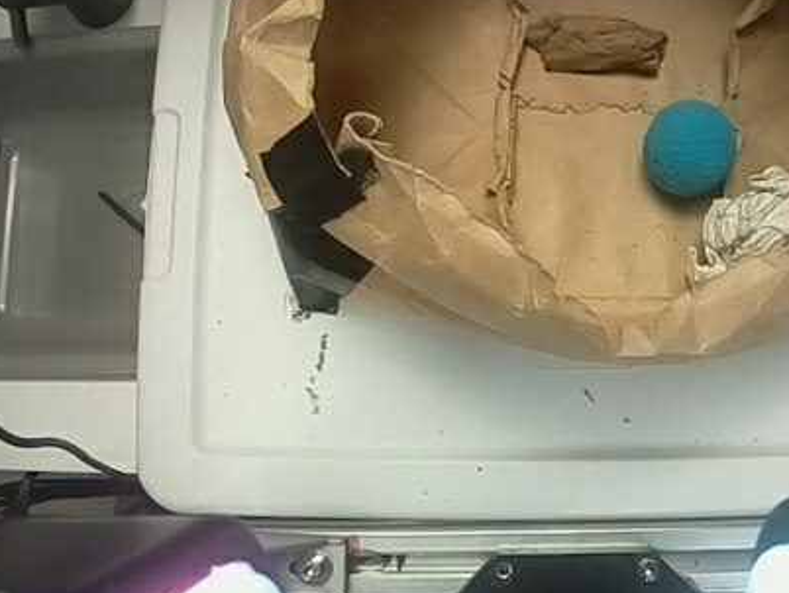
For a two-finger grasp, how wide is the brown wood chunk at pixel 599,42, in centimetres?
I'd say 2.4 cm.
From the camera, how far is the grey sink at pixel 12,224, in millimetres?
Its depth is about 372 mm.
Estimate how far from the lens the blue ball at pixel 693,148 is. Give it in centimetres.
26.2 cm.
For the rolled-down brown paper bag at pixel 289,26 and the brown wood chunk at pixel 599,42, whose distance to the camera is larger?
I think the brown wood chunk.
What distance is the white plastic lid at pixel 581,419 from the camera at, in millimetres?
The white plastic lid at pixel 581,419 sits about 280 mm away.
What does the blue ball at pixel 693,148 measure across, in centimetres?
It's about 3.8 cm across.
